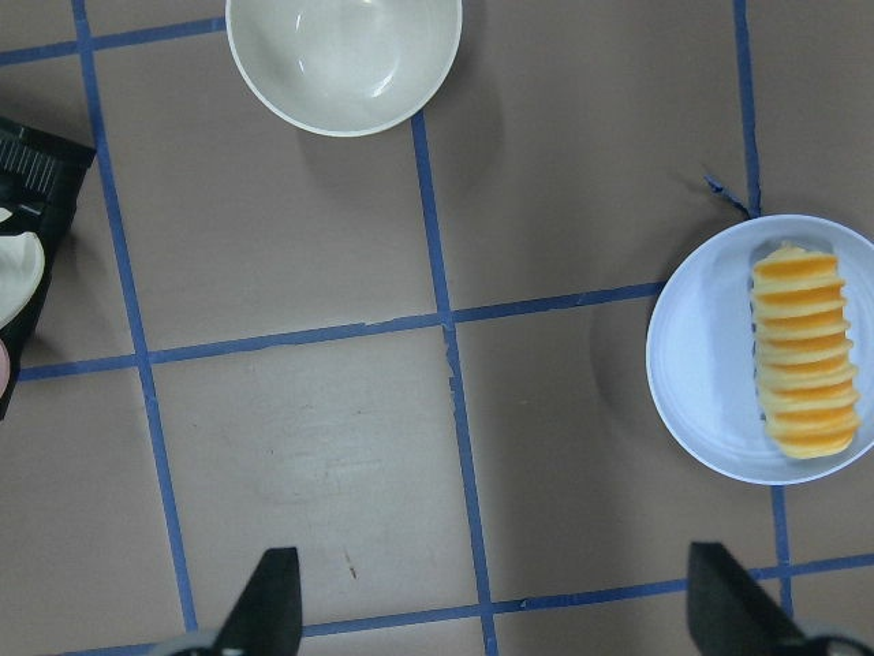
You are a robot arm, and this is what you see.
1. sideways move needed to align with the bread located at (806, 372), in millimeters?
242 mm to the right.
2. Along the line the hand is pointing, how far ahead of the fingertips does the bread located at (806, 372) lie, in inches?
Approx. 11.3 in.
